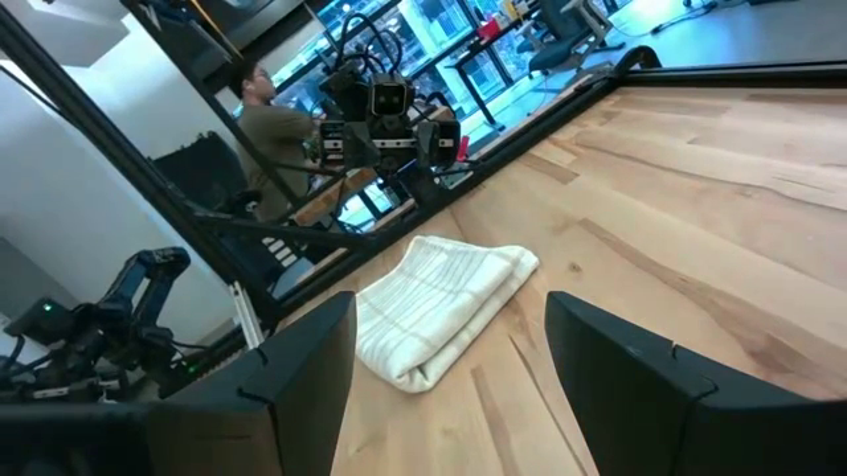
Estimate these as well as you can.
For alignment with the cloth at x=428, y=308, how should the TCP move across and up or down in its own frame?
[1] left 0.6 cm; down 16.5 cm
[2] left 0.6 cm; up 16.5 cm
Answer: 1
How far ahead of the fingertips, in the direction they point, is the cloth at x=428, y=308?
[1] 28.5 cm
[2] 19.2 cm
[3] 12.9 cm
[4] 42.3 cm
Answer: 1
